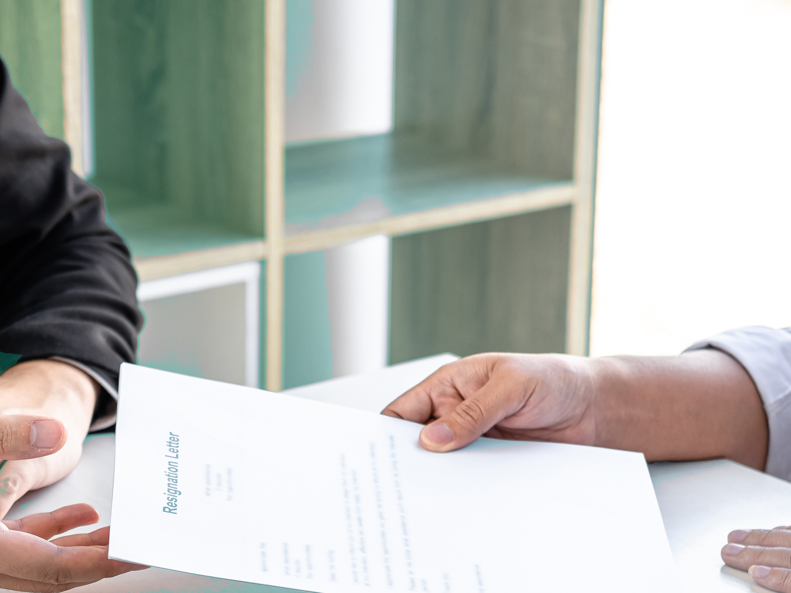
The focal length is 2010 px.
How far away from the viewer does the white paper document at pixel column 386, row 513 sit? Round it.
44 inches.
